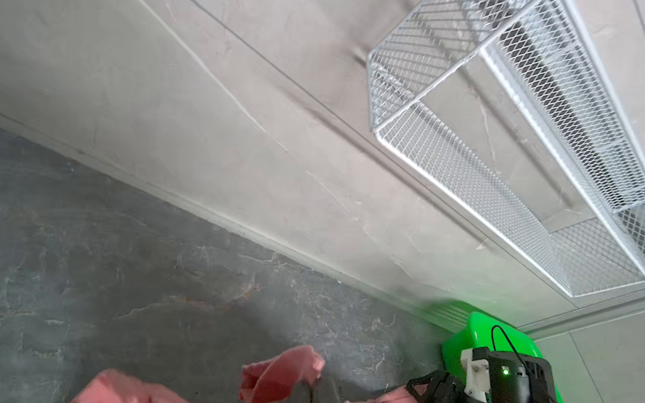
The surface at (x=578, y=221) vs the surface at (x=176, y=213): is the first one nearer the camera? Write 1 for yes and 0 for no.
0

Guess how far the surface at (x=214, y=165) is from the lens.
Somewhere near 423mm.

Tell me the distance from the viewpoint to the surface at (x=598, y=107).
It's 349mm away.

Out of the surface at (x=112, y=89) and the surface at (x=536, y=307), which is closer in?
It's the surface at (x=112, y=89).

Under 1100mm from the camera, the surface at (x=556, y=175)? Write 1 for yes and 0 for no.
1

